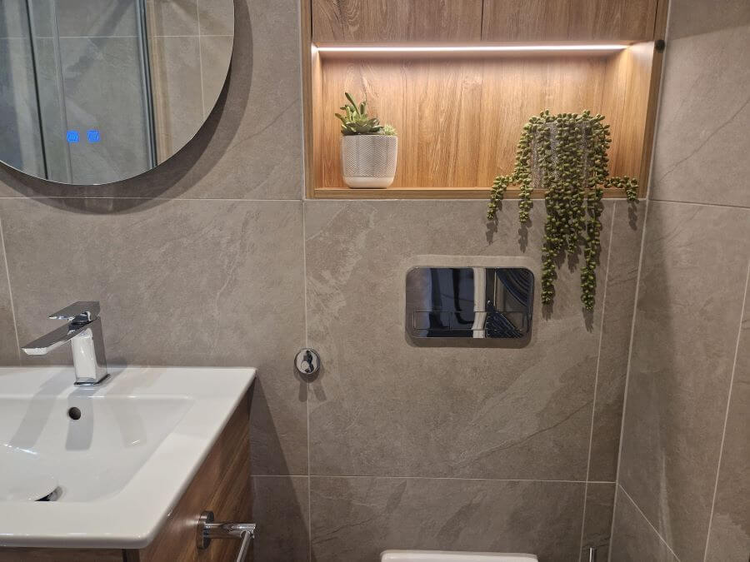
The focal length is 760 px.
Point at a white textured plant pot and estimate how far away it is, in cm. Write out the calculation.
Location: (368, 160)
Edge pixels: (341, 163), (397, 155)
Size in pixels = √((397 − 341)² + (163 − 155)²) = 57 px
Actual size ≈ 11.5 cm
Distance = focal length × actual size ÷ size in pixels = 760 × 11.5 ÷ 57 = 153.3 cm
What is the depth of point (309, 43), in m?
1.47
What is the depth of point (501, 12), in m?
1.45
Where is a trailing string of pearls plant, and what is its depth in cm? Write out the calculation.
Location: (565, 190)
Edge pixels: (560, 113), (587, 308)
Size in pixels = √((587 − 560)² + (308 − 113)²) = 197 px
Actual size ≈ 39.1 cm
Distance = focal length × actual size ÷ size in pixels = 760 × 39.1 ÷ 197 = 150.8 cm
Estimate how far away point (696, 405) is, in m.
1.39
